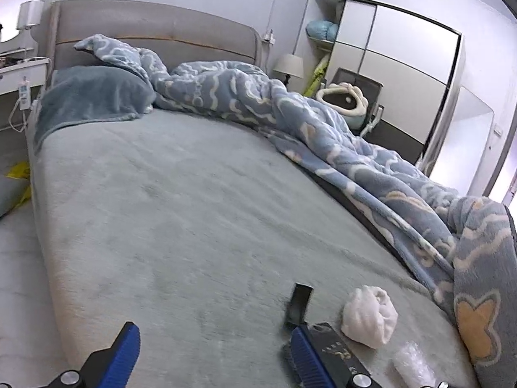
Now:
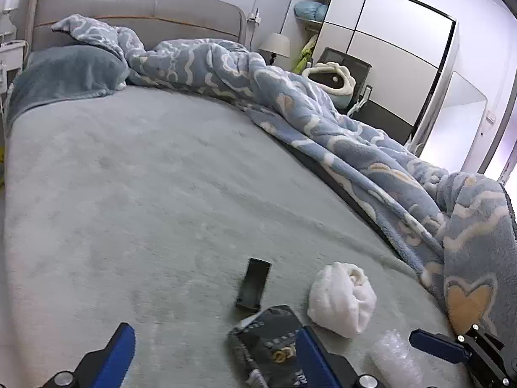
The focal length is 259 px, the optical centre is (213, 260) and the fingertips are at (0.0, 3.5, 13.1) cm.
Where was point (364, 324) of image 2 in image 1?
[388, 337]
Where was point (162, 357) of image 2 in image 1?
[230, 368]
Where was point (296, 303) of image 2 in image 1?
[332, 321]
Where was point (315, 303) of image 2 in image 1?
[348, 320]
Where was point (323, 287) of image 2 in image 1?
[355, 307]
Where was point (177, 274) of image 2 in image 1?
[234, 297]
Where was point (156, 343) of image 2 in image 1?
[223, 356]
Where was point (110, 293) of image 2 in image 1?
[177, 314]
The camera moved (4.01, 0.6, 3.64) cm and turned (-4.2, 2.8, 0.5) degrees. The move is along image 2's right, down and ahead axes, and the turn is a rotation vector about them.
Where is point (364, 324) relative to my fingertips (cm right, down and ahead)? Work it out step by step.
Match in image 1: (388, 337)
Lens distortion: too large to triangulate
Depth by eye ≈ 18.5 cm
Right of the camera ≈ 12.6 cm
Down from the camera ≈ 5.4 cm
From the fingertips = (right, down, depth) - fingertips = (12.6, 5.4, 18.5) - (0.0, 3.5, 13.1) = (12.6, 1.9, 5.4) cm
Between the fingers? no
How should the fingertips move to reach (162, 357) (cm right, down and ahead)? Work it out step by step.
Match in image 1: (230, 368)
Lens distortion: too large to triangulate
Depth by eye ≈ 17.1 cm
Right of the camera ≈ -3.6 cm
Down from the camera ≈ 6.9 cm
From the fingertips = (right, down, depth) - fingertips = (-3.6, 6.9, 17.1) - (0.0, 3.5, 13.1) = (-3.6, 3.4, 4.0) cm
Between the fingers? no
